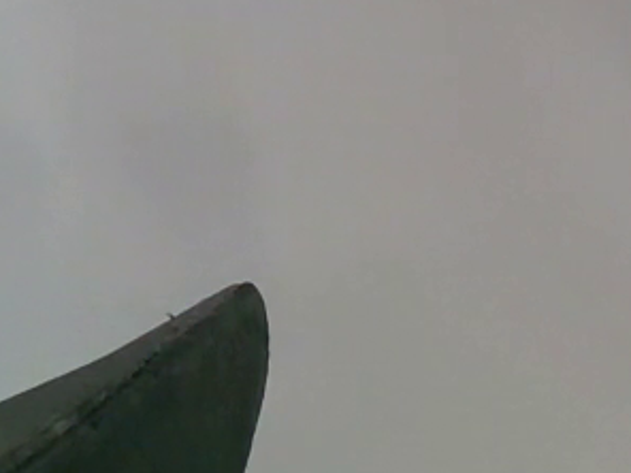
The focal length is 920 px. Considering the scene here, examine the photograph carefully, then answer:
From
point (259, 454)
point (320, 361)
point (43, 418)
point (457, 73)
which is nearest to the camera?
point (43, 418)

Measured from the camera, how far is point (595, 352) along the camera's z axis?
36.2 centimetres

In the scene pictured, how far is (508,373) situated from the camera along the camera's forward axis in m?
0.35

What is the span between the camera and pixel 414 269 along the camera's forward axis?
370 mm

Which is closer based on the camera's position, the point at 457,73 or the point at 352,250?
the point at 352,250

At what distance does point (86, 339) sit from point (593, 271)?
7.95 inches

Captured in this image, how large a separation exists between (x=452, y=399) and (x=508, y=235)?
0.281 feet

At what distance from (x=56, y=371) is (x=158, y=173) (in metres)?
0.09

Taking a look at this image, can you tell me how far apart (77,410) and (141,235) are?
25.3 centimetres

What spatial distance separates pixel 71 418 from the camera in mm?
102

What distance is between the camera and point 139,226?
1.168 feet

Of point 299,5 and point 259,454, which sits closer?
point 259,454

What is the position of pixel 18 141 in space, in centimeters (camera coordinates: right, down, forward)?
(-10.4, -3.5, 36.7)

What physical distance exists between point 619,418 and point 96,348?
19.0cm

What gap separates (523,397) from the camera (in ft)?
1.13

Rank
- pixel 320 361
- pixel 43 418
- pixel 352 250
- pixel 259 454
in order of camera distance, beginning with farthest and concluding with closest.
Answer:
pixel 352 250, pixel 320 361, pixel 259 454, pixel 43 418

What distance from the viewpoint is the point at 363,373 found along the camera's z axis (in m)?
0.34

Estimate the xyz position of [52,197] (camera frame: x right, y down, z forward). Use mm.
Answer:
(-90, -15, 356)

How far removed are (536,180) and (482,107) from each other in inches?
1.84

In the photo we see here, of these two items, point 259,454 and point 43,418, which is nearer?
point 43,418

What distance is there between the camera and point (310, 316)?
34.7 centimetres

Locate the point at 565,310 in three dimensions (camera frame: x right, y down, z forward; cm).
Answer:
(10.4, 3.1, 37.2)

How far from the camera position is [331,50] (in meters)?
0.43
